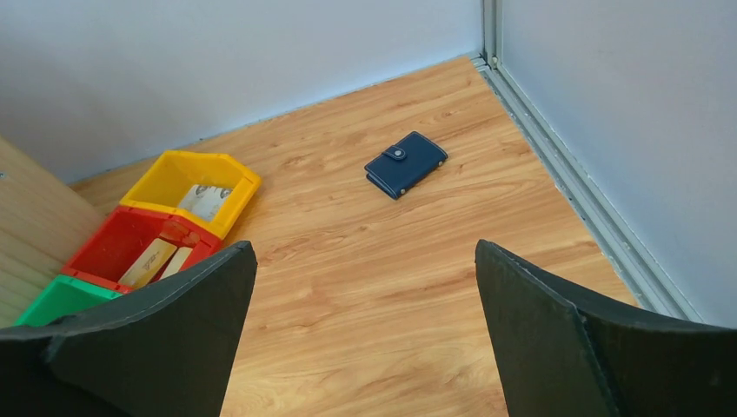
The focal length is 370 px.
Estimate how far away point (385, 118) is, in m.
0.660
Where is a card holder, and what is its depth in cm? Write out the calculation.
Location: (406, 163)
Endpoints: (376, 186), (432, 142)
Size in the image = sqrt((432 - 376)^2 + (186 - 142)^2) = 71 px
True size ≈ 11.1 cm
Depth = focal length * true size / size in the image = 370 * 11.1 / 71 = 57.8 cm
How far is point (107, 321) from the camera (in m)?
0.072
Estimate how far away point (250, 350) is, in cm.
45.1
